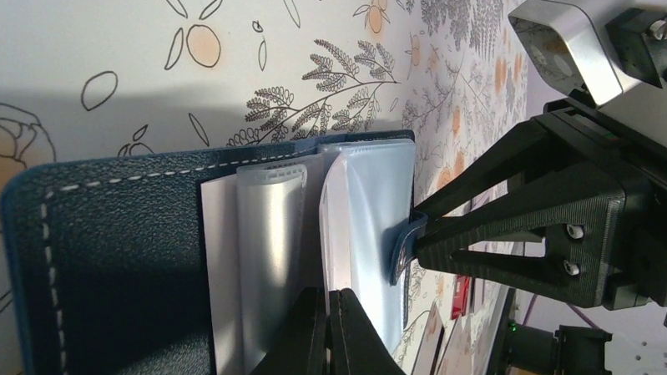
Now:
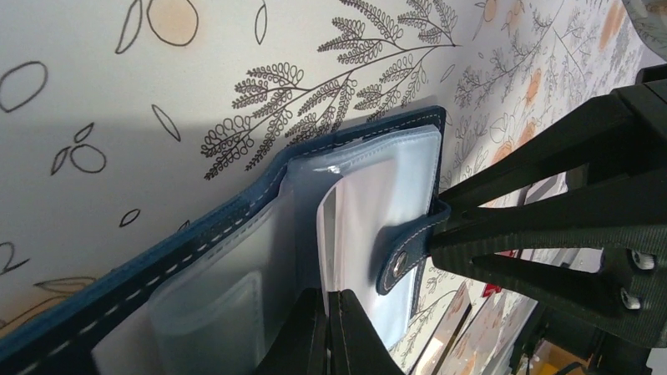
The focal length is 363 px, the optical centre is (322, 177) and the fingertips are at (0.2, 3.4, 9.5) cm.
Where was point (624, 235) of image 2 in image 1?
[559, 212]
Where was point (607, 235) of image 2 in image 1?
[549, 215]
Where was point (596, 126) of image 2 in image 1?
[524, 142]
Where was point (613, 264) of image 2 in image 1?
[555, 243]
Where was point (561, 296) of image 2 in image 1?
[522, 275]
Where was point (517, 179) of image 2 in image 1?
[472, 188]
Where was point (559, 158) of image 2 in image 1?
[500, 169]
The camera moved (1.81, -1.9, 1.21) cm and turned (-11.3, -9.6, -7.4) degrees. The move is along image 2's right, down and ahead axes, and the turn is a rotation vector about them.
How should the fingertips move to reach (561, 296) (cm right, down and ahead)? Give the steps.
Same point in image 1: (522, 275)
Lens distortion: small
Corrected for the turn = (522, 275) rotated by (11.3, 9.6, 7.4) degrees = (588, 238)
Disparity in y = 238 - 296 = -58 px
Pixels from centre = 238 - 177 = 61 px
Depth = (focal length * move down - pixels from centre * move ahead) / disparity = (363 * (-1.9) - 61 * 1.21) / (-58) = (-689.7 - 73.81) / (-58) = -763.51 / (-58) = 13.2 cm
Right of the camera = (x - centre x) * depth / focal length = (561 - 322) * 13.2 / 363 = 8.7 cm
Down from the camera = (y - centre y) * depth / focal length = (296 - 177) * 13.2 / 363 = 4.3 cm
Offset = (right, down, depth) - fingertips = (8.7, 4.3, 13.2) - (0.2, 3.4, 9.5) = (8.5, 0.9, 3.7) cm
Would the fingertips close on that exact spot? no
